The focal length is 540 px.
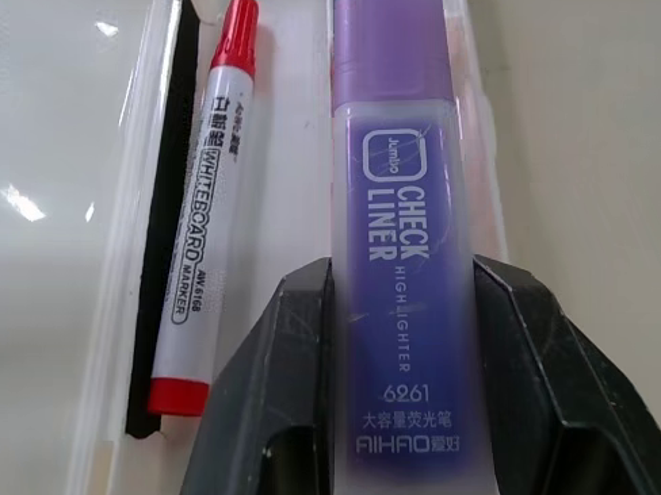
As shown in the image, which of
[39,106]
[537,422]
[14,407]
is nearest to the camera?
[537,422]

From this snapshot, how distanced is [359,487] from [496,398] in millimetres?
24

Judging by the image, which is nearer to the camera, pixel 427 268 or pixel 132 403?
pixel 427 268

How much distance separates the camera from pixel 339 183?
3.73 inches

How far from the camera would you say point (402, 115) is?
9.6 centimetres

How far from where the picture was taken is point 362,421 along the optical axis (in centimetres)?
7.8

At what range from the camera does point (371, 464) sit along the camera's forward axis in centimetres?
7.7

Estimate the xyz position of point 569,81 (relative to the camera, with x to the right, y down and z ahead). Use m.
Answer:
(0.067, -0.047, 0.146)

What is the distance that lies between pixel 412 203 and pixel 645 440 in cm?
4.8

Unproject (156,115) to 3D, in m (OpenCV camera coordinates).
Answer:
(-0.050, -0.038, 0.156)

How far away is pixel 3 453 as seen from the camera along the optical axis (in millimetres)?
112

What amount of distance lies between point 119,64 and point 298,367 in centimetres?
13.1

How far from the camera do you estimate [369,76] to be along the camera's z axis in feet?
0.329

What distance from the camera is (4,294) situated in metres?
0.122

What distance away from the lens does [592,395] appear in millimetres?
60

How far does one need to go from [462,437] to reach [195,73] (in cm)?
13.6

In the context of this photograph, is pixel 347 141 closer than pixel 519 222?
Yes
